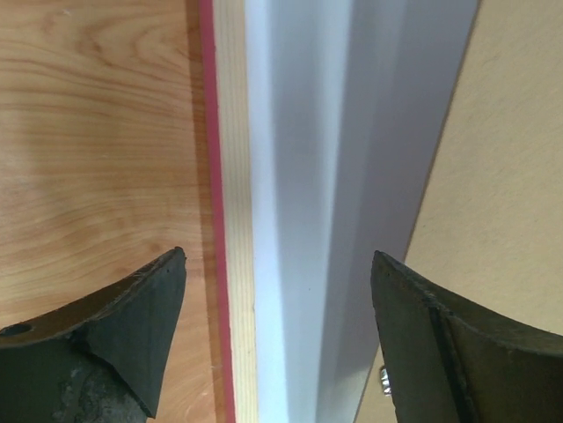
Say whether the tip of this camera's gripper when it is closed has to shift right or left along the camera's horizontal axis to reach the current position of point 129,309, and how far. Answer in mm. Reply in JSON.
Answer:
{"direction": "left", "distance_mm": 35}

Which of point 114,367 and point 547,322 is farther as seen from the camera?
point 547,322

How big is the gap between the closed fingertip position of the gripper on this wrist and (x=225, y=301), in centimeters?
6.8

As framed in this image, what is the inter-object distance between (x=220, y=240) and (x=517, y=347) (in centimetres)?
15.3

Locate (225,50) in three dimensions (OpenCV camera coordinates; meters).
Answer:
(-0.025, -0.072, 0.172)

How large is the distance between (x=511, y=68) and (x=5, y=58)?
18.0 centimetres

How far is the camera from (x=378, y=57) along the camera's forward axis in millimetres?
210

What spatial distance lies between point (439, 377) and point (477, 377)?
17 millimetres

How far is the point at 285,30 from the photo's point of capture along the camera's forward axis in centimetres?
18.4

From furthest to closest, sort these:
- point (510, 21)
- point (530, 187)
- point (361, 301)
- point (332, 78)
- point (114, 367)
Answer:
point (361, 301)
point (332, 78)
point (530, 187)
point (510, 21)
point (114, 367)

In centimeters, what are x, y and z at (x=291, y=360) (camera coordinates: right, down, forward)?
(0.7, 9.7, 24.6)

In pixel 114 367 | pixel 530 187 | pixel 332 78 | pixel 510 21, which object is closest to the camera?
pixel 114 367

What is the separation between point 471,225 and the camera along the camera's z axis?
147 mm

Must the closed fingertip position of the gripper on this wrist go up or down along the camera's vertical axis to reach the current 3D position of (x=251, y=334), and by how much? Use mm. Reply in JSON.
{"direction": "down", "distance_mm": 51}

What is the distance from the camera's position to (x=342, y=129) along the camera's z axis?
0.213 metres

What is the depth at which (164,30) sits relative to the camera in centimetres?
16.4

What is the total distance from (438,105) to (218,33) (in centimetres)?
14.4

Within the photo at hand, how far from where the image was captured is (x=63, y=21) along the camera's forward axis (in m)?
0.147

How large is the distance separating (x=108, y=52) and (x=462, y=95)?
138 millimetres

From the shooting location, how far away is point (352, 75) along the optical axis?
0.206 m

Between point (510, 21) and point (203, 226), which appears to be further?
point (203, 226)

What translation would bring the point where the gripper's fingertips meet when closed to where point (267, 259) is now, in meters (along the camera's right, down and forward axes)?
(-0.006, 0.008, 0.065)

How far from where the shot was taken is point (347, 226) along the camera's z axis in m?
0.233

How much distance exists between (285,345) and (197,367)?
0.056m

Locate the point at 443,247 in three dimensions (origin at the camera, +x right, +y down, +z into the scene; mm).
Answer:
(65, 14, 153)

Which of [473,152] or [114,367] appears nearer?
[114,367]

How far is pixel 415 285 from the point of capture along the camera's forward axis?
10.7 centimetres
